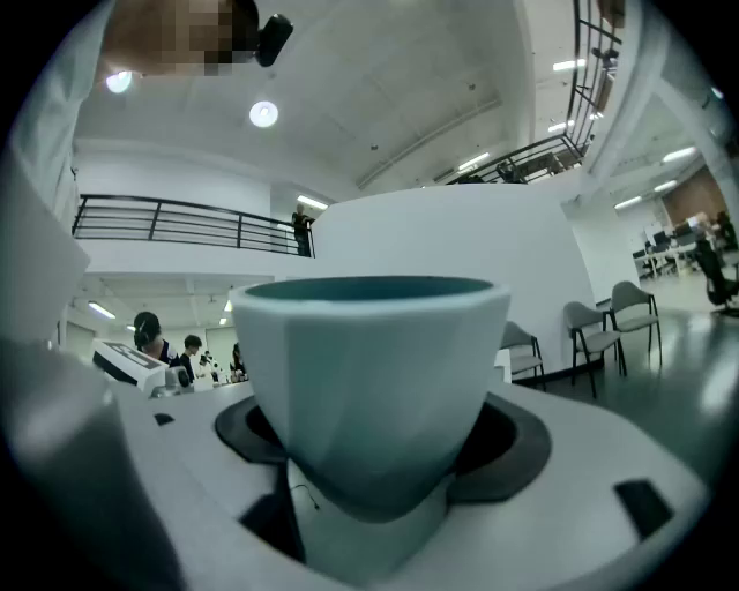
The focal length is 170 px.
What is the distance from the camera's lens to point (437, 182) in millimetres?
5887

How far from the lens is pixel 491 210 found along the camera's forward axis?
163.3 cm

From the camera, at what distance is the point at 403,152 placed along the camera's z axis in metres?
4.731

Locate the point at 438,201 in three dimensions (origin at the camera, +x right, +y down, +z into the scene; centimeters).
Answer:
(82.9, -117.1, 201.7)

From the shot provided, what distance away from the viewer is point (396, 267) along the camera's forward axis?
2.423 m

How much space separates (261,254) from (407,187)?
613.4 cm

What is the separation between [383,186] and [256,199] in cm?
470.9

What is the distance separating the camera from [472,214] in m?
1.763

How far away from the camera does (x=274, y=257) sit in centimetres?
298.8

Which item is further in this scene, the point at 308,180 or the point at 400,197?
the point at 308,180

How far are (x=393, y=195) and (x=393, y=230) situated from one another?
0.567 m

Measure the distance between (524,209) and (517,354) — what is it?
1.548 meters

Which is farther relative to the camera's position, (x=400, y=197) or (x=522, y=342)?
(x=400, y=197)

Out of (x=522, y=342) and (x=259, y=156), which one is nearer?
(x=522, y=342)

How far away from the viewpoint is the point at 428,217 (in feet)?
6.897

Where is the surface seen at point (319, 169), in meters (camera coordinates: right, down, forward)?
(-1.714, -3.883, 4.679)

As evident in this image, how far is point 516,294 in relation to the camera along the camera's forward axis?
1514 millimetres
